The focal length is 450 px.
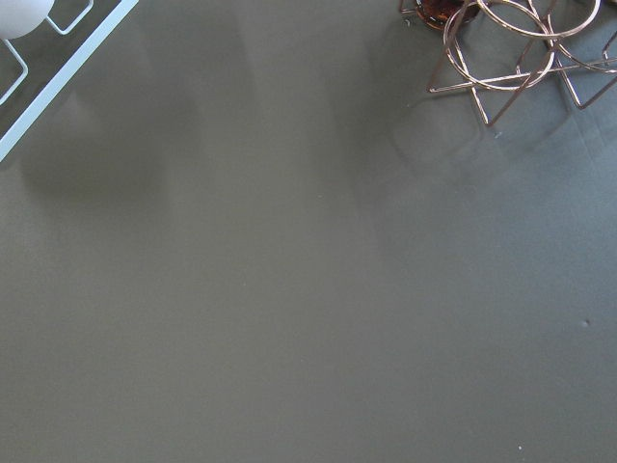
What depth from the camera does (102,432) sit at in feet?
1.03

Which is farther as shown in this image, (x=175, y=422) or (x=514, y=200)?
(x=514, y=200)

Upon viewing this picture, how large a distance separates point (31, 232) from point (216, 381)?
0.619 ft

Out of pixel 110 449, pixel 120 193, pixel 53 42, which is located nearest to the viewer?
pixel 110 449

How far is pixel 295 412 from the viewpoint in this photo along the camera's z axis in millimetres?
323

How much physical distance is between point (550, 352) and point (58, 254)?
38.8cm

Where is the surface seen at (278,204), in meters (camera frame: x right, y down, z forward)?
(-0.025, -0.025, 0.368)

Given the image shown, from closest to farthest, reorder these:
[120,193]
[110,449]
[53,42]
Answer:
[110,449]
[120,193]
[53,42]

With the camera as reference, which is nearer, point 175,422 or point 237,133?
point 175,422

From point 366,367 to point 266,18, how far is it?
324mm

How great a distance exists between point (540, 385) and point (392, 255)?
14.5 centimetres

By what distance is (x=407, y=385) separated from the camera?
0.33m

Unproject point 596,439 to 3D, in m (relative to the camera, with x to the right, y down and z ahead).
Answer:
(0.210, 0.150, 0.325)

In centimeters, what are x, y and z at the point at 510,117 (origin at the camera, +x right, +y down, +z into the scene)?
(18.0, -10.4, 40.0)

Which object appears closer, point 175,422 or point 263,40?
point 175,422

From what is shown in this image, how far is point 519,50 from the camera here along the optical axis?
1.381 ft

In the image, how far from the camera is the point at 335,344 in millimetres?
337

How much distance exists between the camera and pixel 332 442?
318 millimetres

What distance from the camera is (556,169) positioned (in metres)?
0.39

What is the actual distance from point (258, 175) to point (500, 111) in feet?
0.68

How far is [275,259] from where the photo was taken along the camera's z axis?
0.35m

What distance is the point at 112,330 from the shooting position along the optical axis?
1.098 feet

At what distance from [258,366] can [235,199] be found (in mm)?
133
